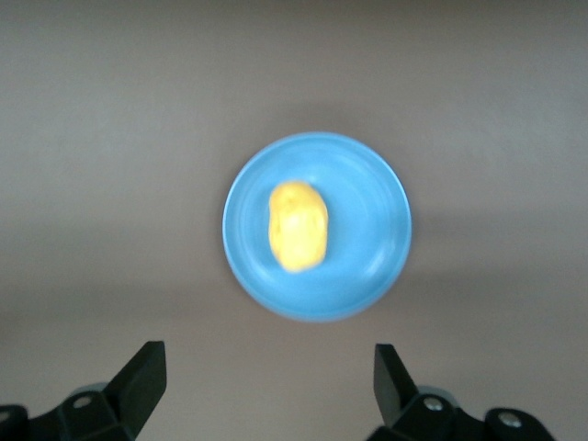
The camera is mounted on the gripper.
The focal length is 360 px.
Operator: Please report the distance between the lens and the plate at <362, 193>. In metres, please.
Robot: about 0.388m
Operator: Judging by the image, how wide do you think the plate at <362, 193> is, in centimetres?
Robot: about 20.3cm
